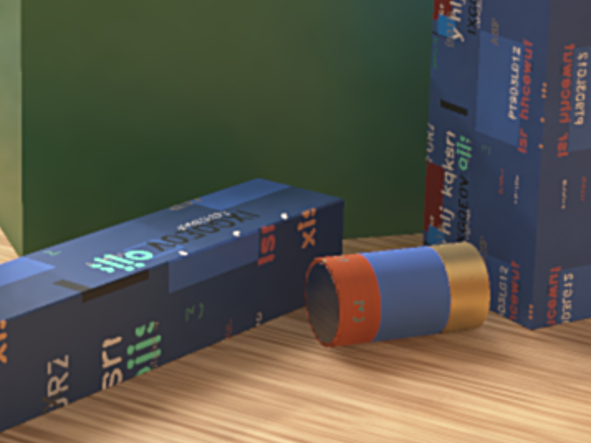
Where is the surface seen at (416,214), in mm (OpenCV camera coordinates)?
(52, -3, 950)

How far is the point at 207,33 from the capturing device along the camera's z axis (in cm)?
89.7

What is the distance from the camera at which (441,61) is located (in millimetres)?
865

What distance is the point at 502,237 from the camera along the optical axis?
0.847 metres

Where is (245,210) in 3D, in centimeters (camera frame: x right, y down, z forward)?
(-1.9, -0.4, 84.6)

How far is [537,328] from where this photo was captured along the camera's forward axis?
842 millimetres

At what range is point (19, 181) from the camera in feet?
2.941

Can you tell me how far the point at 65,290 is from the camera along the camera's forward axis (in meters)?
0.753

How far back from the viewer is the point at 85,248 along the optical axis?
796 millimetres

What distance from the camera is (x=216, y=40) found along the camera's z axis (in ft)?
2.949

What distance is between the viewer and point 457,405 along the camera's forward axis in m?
0.768
